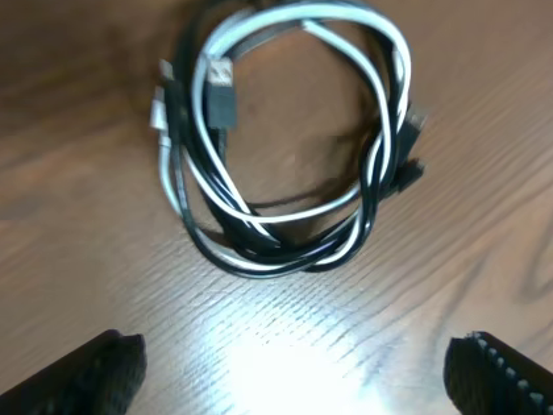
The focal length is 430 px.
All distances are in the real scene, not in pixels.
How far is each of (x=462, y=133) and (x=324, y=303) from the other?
13.9cm

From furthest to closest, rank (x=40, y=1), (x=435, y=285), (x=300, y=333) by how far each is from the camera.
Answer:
(x=435, y=285)
(x=300, y=333)
(x=40, y=1)

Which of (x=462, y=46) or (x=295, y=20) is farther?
(x=462, y=46)

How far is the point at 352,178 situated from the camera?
0.249 meters

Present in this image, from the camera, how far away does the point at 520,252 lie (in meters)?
0.285

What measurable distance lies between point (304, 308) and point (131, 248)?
0.100 meters

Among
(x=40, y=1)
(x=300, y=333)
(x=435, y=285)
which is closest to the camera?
(x=40, y=1)

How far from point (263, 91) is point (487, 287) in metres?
0.195

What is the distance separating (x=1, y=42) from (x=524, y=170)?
310 millimetres

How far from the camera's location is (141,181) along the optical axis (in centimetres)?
21.8

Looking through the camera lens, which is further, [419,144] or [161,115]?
[419,144]

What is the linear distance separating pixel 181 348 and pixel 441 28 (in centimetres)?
24.3

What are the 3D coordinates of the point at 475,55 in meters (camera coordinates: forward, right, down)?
(0.267, 0.129, -0.098)

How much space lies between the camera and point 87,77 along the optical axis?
0.688 feet

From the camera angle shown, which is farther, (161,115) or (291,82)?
(291,82)

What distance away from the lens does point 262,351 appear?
240mm

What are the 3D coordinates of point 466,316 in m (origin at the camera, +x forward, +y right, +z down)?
(0.276, 0.126, 0.072)

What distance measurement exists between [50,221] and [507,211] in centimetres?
27.3

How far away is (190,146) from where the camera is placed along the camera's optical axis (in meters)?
0.212

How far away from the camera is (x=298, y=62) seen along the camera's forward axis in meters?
0.237

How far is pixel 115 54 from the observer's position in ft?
0.696

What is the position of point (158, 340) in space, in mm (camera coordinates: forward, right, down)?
(225, -61, 69)

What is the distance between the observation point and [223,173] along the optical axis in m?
0.215
